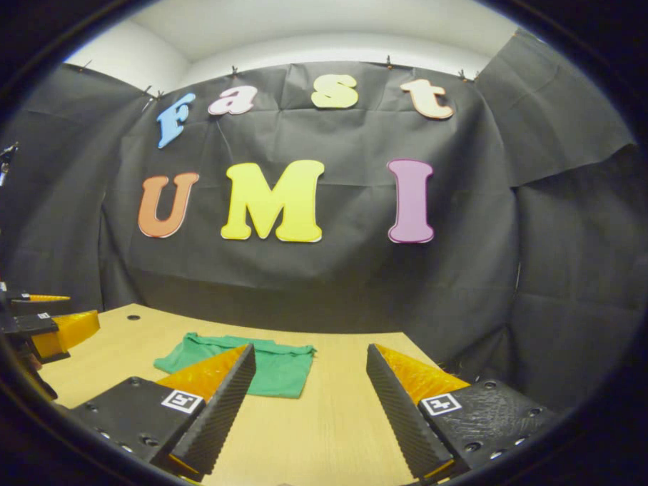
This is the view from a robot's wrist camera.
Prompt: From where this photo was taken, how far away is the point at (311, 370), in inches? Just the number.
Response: 19.2

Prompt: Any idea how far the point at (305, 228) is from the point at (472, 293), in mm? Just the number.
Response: 621

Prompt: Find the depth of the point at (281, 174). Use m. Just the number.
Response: 0.753

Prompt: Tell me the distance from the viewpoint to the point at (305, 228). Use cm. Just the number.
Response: 72.0

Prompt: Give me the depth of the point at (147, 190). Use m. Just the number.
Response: 0.773

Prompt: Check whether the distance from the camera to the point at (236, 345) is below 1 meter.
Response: yes

